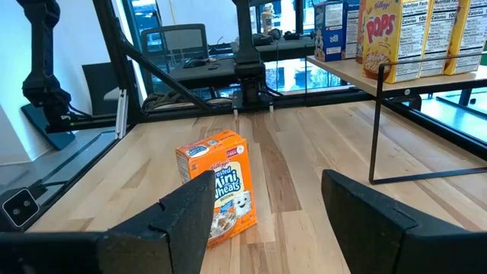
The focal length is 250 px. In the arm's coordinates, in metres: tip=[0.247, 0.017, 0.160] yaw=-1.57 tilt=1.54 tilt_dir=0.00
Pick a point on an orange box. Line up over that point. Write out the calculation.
Orange box: at (217, 153)
Going straight down, the gripper lands: below the picture
Error right in the picture ≈ -0.050 m
Error up in the picture ≈ 0.149 m
Picture right, in the arm's axes = (cos(yaw), sin(yaw)) = (cos(-1.57), sin(-1.57)) = (0.001, -1.000)
Picture up, in the arm's axes = (-sin(yaw), cos(yaw)) = (1.000, 0.001)
Move = error right × picture right + error up × picture up = -0.050 × (0.001, -1.000) + 0.149 × (1.000, 0.001) = (0.149, 0.050) m
New position = tip + move = (0.247, 0.017) + (0.149, 0.050) = (0.396, 0.067) m
Distance to move = √(0.149² + 0.050²) = 0.157 m
Lined up already (within 0.02 m)? 0.157 ≥ 0.02, so no
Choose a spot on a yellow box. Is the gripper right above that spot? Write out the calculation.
Yellow box: at (442, 14)
Going straight down, the gripper lands: below the picture
Error right in the picture ≈ 0.248 m
Error up in the picture ≈ 0.261 m
Picture right, in the arm's axes = (cos(yaw), sin(yaw)) = (cos(-1.57), sin(-1.57)) = (0.001, -1.000)
Picture up, in the arm's axes = (-sin(yaw), cos(yaw)) = (1.000, 0.001)
Move = error right × picture right + error up × picture up = 0.248 × (0.001, -1.000) + 0.261 × (1.000, 0.001) = (0.261, -0.248) m
New position = tip + move = (0.247, 0.017) + (0.261, -0.248) = (0.508, -0.231) m
Distance to move = √(0.261² + (-0.248)²) = 0.360 m
Lined up (within 0.02 m)? 0.360 ≥ 0.02, so no
